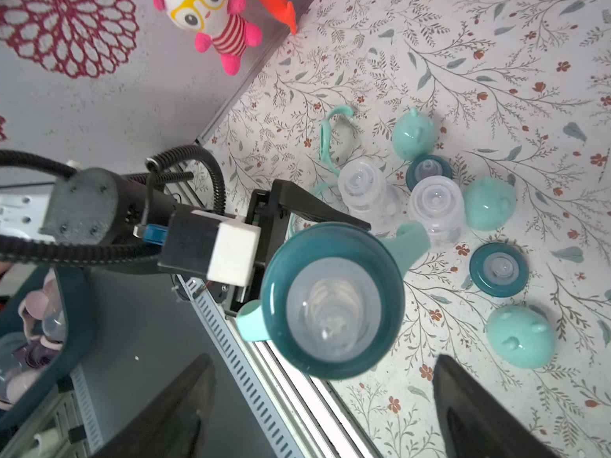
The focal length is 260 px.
What's the straight distance from pixel (176, 420) over to pixel (608, 433), in meters? Roughly is fine. Answer in a sentence.
The distance is about 0.45m.
Under 0.23m from the camera, pixel (587, 51)? Write 1 for yes and 0 for no.
0
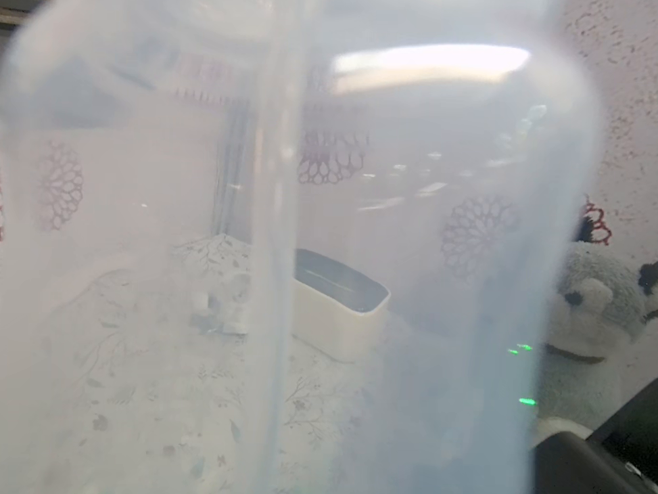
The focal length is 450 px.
What's the straight distance from pixel (582, 362) over to pixel (611, 87), in meters? Roughly is fine. Answer in a sentence.
The distance is about 0.30m.
Under 0.4m from the camera, pixel (622, 222)? Write 1 for yes and 0 for no.
0
